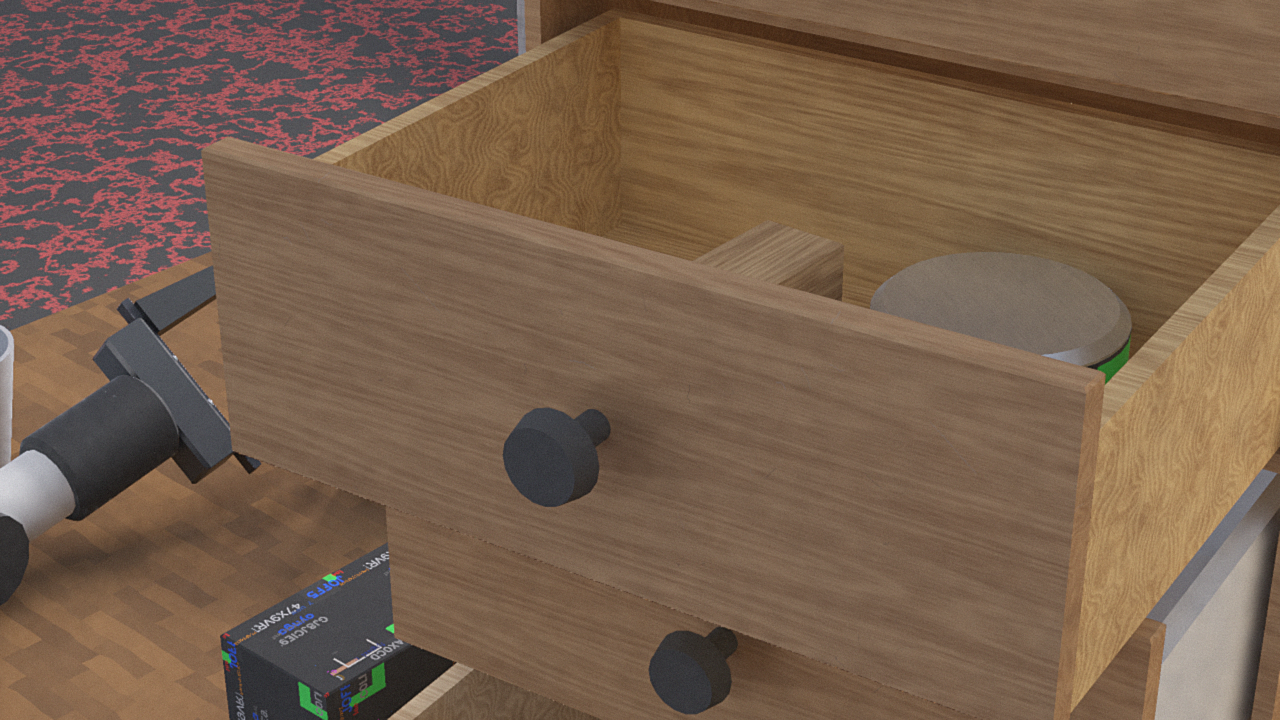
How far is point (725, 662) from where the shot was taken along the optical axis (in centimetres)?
71.1

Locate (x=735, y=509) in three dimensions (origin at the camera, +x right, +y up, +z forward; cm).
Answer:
(2.6, -4.1, 61.0)

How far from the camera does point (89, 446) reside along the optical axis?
128.1 cm

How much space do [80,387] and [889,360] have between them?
3.422ft

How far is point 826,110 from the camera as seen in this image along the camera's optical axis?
2.622ft

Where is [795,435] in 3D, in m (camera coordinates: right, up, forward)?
(0.041, -0.020, 0.588)

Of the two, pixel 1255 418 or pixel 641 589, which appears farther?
pixel 1255 418

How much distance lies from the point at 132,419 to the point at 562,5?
57.2cm

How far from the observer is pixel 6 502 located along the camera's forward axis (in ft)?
4.110

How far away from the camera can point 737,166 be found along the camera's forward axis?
83.1 cm

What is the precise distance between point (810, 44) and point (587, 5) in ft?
0.620

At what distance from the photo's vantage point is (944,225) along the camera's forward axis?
0.791m

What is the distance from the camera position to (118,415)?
129.8cm

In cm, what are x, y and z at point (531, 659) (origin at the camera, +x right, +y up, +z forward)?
(-3.8, -10.6, 79.1)

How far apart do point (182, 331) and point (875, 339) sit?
3.571ft

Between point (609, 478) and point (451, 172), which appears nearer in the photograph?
point (609, 478)

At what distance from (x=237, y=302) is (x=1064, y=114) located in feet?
0.919

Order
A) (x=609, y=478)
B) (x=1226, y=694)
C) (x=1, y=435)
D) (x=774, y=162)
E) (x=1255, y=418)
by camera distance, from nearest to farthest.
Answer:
(x=609, y=478), (x=1255, y=418), (x=1226, y=694), (x=774, y=162), (x=1, y=435)

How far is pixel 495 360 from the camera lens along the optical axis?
0.638 meters

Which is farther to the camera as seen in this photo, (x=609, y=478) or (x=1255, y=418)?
(x=1255, y=418)

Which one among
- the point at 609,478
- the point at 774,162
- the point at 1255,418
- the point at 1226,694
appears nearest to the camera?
the point at 609,478

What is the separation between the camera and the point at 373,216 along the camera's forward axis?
642 mm

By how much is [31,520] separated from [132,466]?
6.8cm
